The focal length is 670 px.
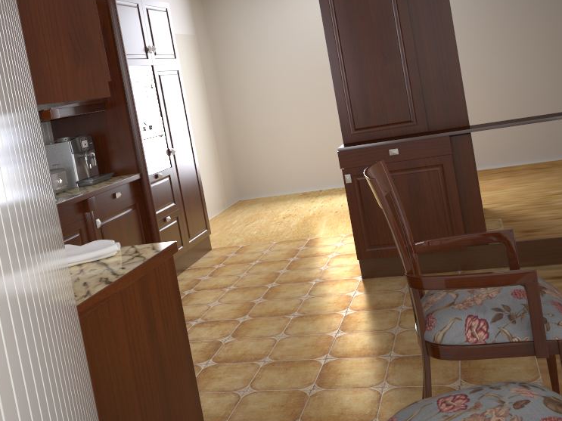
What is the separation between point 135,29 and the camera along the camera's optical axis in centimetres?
454

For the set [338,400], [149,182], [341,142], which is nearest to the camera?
[338,400]

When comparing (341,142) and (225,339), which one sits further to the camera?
(341,142)

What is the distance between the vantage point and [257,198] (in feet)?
25.5

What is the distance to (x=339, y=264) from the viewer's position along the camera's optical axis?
4.45m

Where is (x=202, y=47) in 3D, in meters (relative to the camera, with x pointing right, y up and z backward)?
(-0.88, 1.83, -7.31)

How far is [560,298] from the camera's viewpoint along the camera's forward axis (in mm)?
1751

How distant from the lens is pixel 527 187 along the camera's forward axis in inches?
231

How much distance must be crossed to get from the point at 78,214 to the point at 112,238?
37 cm

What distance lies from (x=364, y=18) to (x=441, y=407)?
2.98 m

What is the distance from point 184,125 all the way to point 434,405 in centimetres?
421

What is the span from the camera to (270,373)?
2.98m

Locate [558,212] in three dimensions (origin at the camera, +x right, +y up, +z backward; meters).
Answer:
(1.95, -0.01, -4.85)

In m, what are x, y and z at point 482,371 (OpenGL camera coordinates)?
(0.77, -0.61, -2.68)

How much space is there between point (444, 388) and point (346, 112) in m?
1.86

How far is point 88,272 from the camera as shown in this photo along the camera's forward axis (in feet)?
5.75

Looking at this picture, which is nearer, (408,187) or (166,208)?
(408,187)

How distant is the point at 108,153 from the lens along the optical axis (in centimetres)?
439

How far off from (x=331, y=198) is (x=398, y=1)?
11.0 feet

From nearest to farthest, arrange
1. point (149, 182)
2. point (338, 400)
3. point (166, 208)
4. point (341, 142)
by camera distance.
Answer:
point (338, 400) < point (149, 182) < point (166, 208) < point (341, 142)

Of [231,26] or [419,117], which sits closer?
[419,117]

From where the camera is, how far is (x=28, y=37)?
141 centimetres

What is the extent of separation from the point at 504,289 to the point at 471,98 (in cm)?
561
